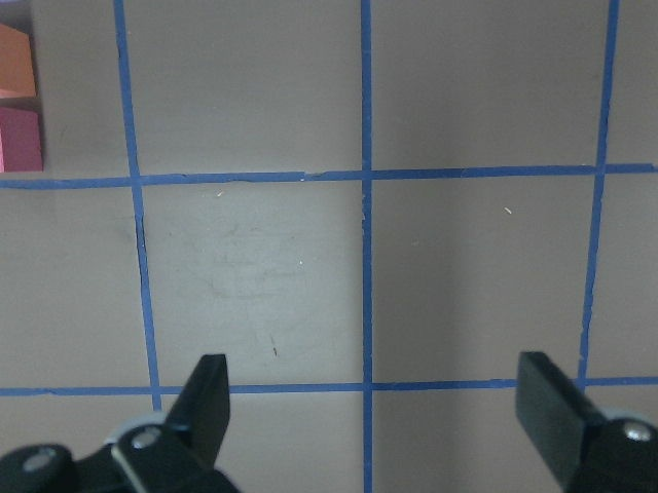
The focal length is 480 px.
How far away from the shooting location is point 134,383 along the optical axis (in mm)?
546

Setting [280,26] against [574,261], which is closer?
[280,26]

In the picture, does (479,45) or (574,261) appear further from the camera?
(574,261)

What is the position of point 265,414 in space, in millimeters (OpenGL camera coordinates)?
(-83, -195, -553)

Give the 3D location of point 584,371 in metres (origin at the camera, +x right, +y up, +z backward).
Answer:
(0.278, -0.143, -0.541)

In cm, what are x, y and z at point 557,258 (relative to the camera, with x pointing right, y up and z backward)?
(23.6, -1.4, -51.5)

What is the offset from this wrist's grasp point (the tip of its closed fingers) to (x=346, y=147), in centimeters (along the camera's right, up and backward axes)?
(-0.2, 13.9, -33.4)

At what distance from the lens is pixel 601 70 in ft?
1.56

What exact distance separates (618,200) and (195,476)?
534 mm

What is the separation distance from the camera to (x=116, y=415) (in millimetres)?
554

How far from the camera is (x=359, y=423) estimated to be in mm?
555

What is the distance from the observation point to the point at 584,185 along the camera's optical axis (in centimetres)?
49.9

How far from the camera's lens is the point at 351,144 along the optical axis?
49.2cm

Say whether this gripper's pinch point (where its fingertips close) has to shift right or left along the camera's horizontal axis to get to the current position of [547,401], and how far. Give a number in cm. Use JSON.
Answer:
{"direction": "right", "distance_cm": 4.2}

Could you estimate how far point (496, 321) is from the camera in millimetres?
529

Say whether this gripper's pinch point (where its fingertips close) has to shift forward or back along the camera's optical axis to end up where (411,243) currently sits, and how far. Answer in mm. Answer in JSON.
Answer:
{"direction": "forward", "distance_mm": 353}

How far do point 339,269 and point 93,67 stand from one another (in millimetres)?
323

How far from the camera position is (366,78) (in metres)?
0.48

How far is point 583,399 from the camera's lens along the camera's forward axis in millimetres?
114

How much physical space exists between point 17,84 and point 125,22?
12.0cm

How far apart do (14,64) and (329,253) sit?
355mm

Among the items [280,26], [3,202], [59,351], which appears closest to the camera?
[280,26]

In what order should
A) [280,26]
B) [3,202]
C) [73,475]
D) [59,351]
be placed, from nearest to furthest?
[73,475] < [280,26] < [3,202] < [59,351]

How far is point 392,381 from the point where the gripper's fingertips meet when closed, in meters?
0.41

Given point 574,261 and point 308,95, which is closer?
point 308,95

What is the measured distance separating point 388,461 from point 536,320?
0.775 ft

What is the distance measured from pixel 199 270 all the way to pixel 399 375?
250 millimetres
